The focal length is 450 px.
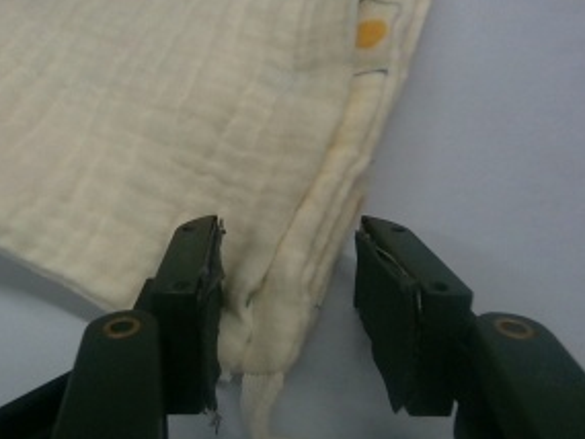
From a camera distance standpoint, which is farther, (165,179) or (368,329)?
(165,179)

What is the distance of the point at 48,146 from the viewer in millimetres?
131

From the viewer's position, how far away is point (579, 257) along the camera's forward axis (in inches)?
4.78

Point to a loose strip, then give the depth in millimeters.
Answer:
[269, 433], 95 millimeters

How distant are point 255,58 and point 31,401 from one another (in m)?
0.120

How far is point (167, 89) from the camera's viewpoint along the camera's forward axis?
0.145 meters

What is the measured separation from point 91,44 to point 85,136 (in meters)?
0.045

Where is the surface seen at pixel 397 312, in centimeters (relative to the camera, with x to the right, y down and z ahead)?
(1.8, 1.6, 7.8)

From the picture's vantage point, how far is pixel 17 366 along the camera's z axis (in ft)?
0.380

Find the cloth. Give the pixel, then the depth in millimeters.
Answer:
(126,136), 136 millimeters

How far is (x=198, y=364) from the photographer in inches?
2.85

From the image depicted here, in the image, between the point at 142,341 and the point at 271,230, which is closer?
the point at 142,341

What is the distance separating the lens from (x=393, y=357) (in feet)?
0.264

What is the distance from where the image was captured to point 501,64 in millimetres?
148

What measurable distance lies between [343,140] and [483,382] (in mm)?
68

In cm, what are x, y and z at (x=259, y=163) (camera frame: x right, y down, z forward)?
(-0.9, -1.5, 12.0)

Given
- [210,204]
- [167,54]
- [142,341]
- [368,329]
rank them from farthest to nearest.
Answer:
[167,54], [210,204], [368,329], [142,341]

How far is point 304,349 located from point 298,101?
7.0 cm

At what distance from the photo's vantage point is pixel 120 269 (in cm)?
10.6
